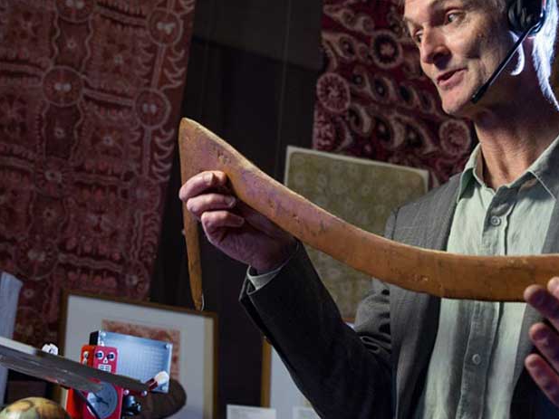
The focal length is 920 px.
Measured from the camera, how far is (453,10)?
1707mm

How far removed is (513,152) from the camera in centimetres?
164

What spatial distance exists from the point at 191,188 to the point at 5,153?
3.12 meters

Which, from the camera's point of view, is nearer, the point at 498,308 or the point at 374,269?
the point at 374,269

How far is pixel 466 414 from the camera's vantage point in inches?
55.8

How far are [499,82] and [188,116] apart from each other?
3.29m

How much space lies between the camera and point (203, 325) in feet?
14.7

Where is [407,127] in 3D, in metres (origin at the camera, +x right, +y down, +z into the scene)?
(0.73, -0.47, 5.32)

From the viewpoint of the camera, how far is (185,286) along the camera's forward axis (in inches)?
181

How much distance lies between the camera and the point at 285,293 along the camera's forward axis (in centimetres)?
144

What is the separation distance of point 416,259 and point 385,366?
62cm

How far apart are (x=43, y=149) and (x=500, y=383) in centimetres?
326

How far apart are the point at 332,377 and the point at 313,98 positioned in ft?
12.2

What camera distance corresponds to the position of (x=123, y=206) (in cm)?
441

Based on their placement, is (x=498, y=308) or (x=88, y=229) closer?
(x=498, y=308)

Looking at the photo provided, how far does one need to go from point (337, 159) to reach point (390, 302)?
3.40 meters

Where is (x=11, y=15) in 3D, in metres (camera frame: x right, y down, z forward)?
(-1.28, -0.92, 4.34)

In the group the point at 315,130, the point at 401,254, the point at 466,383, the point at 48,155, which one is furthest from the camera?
the point at 315,130

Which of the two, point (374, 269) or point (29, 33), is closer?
point (374, 269)

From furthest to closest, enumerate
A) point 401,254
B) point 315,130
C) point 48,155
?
1. point 315,130
2. point 48,155
3. point 401,254

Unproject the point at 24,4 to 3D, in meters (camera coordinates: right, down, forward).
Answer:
(-1.22, -0.99, 4.37)

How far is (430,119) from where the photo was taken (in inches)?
214

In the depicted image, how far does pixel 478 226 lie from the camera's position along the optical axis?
1607 millimetres
